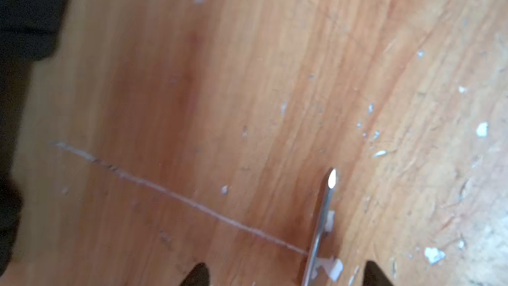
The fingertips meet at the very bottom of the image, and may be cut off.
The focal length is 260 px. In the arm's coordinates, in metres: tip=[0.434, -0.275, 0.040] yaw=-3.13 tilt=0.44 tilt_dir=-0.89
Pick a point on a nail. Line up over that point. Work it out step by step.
Nail: pixel (319, 234)
Going straight down, the gripper lands at: (301, 238)
Offset right in the picture ≈ 0.008 m
Offset up in the picture ≈ 0.003 m
Picture right, in the arm's axes = (cos(yaw), sin(yaw)) = (cos(-3.13), sin(-3.13)) = (-1.000, -0.012)
Picture up, in the arm's axes = (-sin(yaw), cos(yaw)) = (0.012, -1.000)
Move = offset right · picture right + offset up · picture up = 0.008 · (-1.000, -0.012) + 0.003 · (0.012, -1.000) = (-0.008, -0.003) m
Target = tip + move = (0.434, -0.275) + (-0.008, -0.003) = (0.426, -0.278) m
Distance to move = √((-0.008)² + (-0.003)²) = 0.009 m
Already lined up (within 0.02 m)? 0.009 < 0.02, so yes
